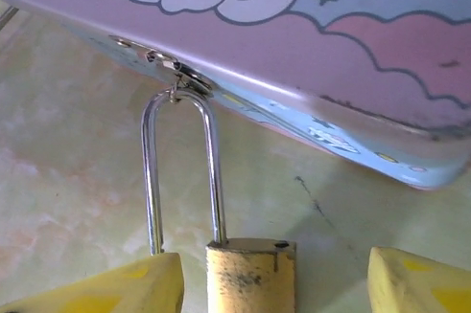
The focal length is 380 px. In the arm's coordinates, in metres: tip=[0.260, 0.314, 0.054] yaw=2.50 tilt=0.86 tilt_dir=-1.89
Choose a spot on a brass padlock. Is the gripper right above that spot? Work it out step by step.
Brass padlock: pixel (251, 270)
Where the gripper would land: (318, 267)
Gap right in the image ~ -0.017 m
Gap up in the image ~ 0.000 m
Image right, in the arm's axes = (cos(yaw), sin(yaw)) = (cos(2.50), sin(2.50)) = (-0.801, 0.598)
Image up, in the arm's axes = (-sin(yaw), cos(yaw)) = (-0.598, -0.801)
Move = gap right * image right + gap up * image up = -0.017 * (-0.801, 0.598) + 0.000 * (-0.598, -0.801) = (0.014, -0.010) m
Target = tip + move = (0.260, 0.314) + (0.014, -0.010) = (0.274, 0.304) m
Distance to move = sqrt(0.014**2 + (-0.010)**2) = 0.017 m
Lined up (within 0.02 m)? 0.017 < 0.02, so yes
